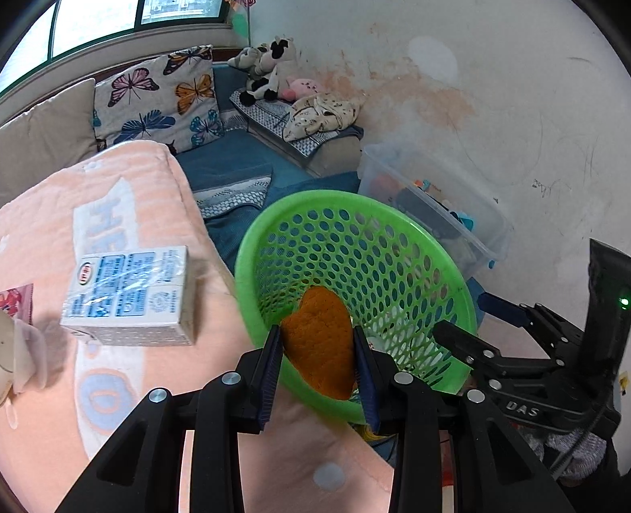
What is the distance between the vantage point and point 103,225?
0.207m

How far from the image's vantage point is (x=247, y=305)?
0.176 m

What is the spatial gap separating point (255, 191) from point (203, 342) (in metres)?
0.638

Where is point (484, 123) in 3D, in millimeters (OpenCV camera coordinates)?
(518, -418, 548)

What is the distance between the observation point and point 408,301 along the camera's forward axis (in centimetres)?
35.0

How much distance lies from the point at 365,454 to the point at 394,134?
94.5 centimetres

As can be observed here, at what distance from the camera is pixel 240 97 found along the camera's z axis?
3.224 ft

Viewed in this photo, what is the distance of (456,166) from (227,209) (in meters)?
0.741

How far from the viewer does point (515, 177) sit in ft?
1.782

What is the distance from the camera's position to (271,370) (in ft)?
0.278

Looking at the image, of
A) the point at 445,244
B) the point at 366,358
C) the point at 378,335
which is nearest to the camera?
the point at 366,358

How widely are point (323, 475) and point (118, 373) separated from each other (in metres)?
0.166

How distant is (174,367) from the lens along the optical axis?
14.4 cm

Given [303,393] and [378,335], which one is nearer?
[303,393]

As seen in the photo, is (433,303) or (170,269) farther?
(433,303)

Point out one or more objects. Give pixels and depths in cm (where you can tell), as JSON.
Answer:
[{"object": "flat orange peel-like scrap", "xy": [319, 343], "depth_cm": 10.4}, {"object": "green perforated plastic basket", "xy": [355, 254], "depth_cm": 37.3}, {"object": "white-and-blue milk carton", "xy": [130, 294], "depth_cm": 12.9}, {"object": "white paper cup", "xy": [3, 359]}, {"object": "pink blanket-covered bed", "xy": [146, 190], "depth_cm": 25.6}, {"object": "small red wrapper", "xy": [15, 300]}]

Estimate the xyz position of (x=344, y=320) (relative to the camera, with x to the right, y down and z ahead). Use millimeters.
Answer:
(13, 29, 111)

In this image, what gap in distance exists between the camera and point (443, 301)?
0.960ft
